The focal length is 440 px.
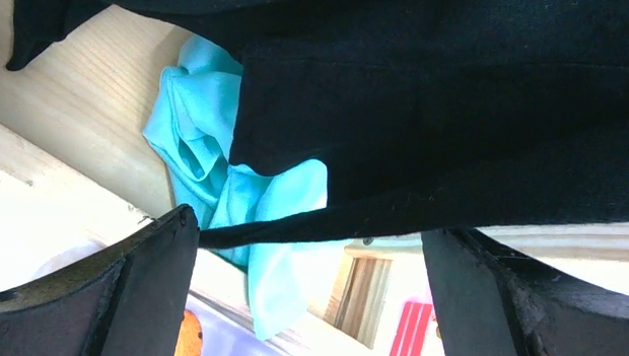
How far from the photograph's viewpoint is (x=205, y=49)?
27.9 centimetres

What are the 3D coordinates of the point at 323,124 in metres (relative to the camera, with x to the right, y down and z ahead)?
(0.003, -0.021, 0.172)

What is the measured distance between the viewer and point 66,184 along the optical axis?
0.645ft

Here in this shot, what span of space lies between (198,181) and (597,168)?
218 mm

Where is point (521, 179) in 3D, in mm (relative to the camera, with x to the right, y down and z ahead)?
(47, 0, 101)

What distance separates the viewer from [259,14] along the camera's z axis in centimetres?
16.0

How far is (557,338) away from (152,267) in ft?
0.28

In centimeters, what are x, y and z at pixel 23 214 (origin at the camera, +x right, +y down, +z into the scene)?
(-15.3, 1.9, 22.7)

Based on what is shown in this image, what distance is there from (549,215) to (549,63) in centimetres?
4.7

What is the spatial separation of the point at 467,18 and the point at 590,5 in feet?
0.09

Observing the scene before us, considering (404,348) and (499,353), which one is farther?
(404,348)

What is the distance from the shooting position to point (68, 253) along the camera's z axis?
0.795 ft

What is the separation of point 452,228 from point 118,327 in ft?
0.25

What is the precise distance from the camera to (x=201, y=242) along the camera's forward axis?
0.556 feet

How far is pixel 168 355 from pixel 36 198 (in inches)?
4.74

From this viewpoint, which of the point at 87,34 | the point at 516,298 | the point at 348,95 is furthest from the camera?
the point at 87,34

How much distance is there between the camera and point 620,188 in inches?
3.39

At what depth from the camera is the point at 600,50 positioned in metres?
0.11

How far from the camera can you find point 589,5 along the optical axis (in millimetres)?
102

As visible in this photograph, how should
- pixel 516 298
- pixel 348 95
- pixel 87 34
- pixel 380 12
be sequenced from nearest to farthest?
pixel 516 298 < pixel 380 12 < pixel 348 95 < pixel 87 34

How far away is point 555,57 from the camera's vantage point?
0.11m

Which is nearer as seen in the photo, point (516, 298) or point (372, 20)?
point (516, 298)
